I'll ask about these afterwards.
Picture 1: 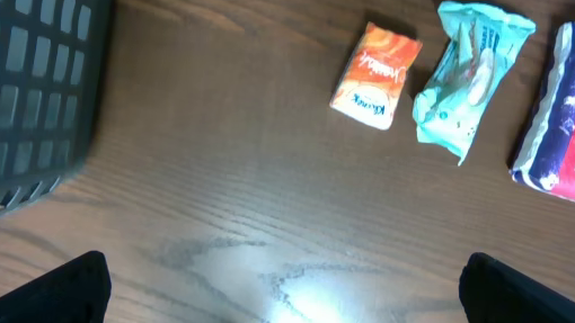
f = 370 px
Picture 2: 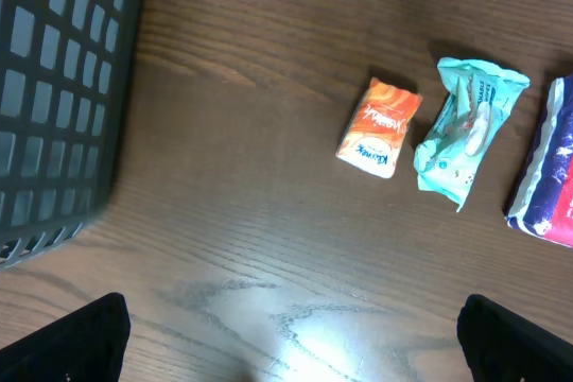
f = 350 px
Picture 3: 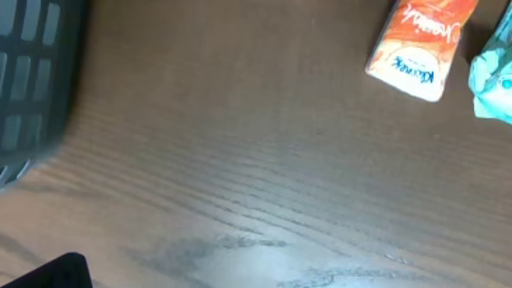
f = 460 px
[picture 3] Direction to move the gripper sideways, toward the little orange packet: right.
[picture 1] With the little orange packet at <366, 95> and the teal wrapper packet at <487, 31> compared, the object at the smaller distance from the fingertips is the little orange packet.
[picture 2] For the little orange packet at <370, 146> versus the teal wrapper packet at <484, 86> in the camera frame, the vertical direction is down.
